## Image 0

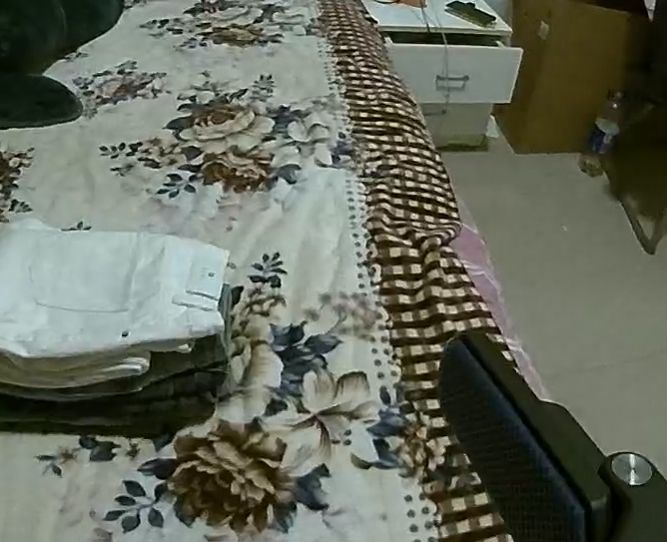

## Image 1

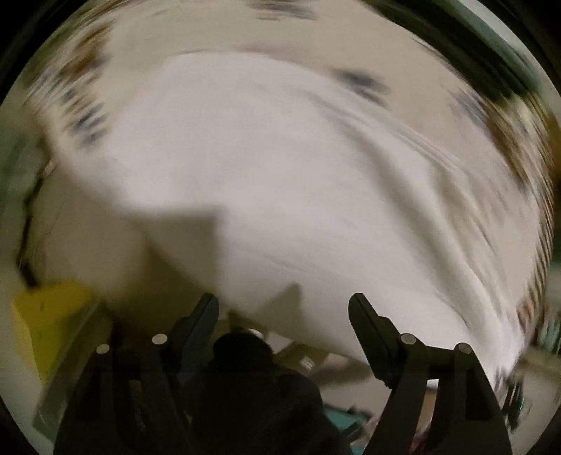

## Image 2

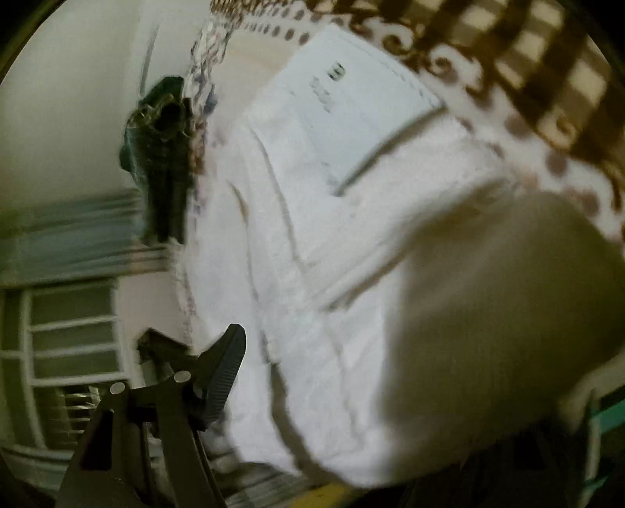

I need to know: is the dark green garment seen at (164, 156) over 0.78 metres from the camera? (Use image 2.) no
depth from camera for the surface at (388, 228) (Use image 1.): 0.17 metres
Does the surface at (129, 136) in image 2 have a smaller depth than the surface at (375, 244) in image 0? yes
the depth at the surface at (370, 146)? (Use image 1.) 0.17 metres
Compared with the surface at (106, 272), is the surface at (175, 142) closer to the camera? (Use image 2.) yes
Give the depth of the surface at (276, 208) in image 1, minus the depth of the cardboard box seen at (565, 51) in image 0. -1.62 metres
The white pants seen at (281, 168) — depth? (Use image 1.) 0.16 metres
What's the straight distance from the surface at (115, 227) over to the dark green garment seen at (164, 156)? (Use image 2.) 1.80 metres
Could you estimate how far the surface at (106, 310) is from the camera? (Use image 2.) 1.35 metres
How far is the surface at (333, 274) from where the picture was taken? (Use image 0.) 0.91 metres
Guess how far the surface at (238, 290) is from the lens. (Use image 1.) 0.17 metres
